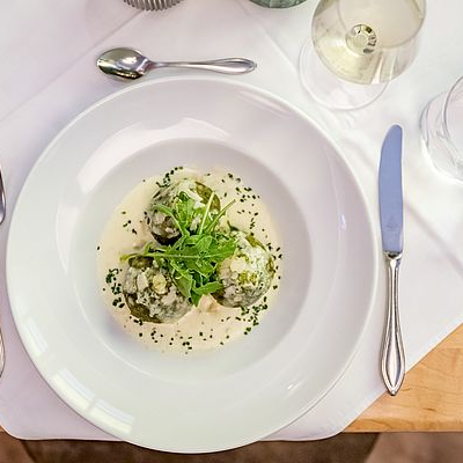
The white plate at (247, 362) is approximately three hundred two millimetres in width.
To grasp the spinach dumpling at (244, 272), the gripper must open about fifty-eight millimetres.
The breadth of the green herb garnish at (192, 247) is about ninety-two millimetres.
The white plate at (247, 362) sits eight hundred eleven millimetres from the camera.
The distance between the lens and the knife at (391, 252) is eight hundred thirteen millimetres.
